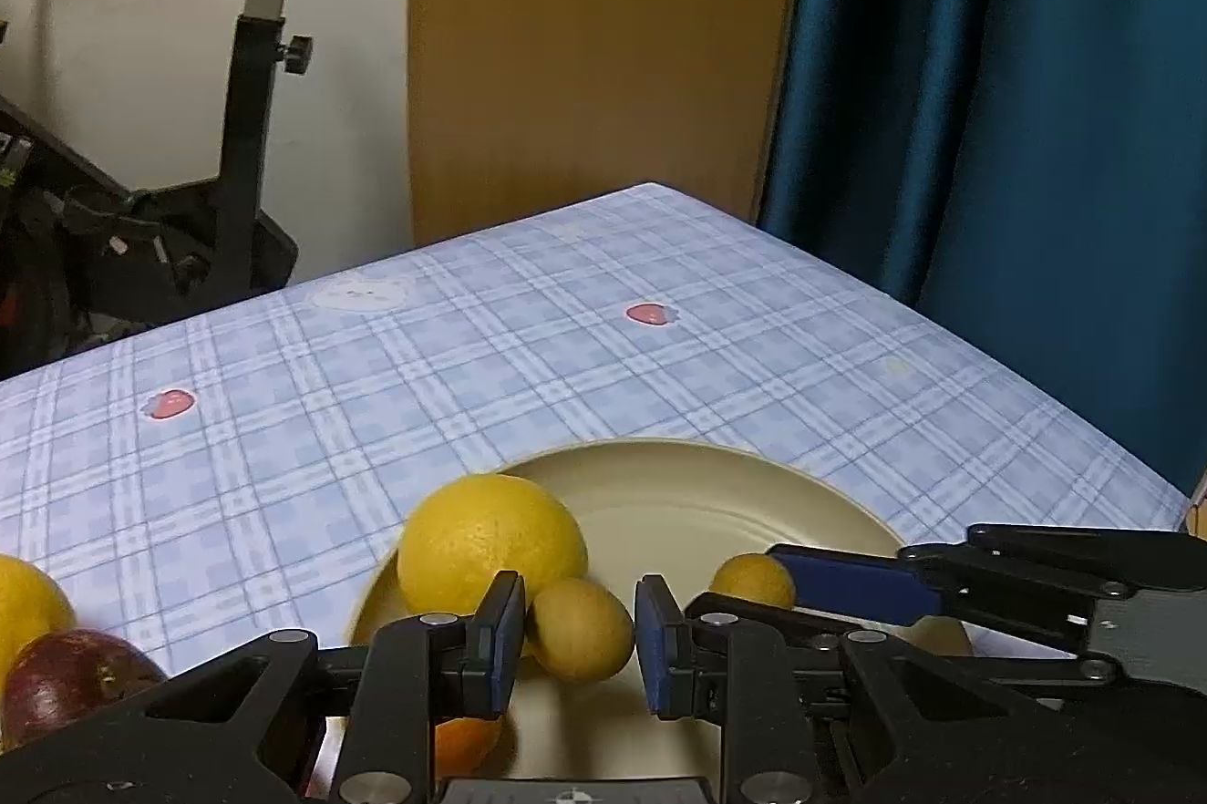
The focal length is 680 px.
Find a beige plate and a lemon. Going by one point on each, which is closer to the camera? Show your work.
Beige plate: pixel (671, 509), depth: about 25.2 cm
Lemon: pixel (484, 525), depth: about 17.8 cm
Compare the depths: 17.8 < 25.2
Closer to the camera: lemon
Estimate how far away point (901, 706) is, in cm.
6.9
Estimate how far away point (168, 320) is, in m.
0.928
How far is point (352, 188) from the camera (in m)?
1.130
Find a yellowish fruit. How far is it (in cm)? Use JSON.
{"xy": [752, 578], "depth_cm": 17.7}
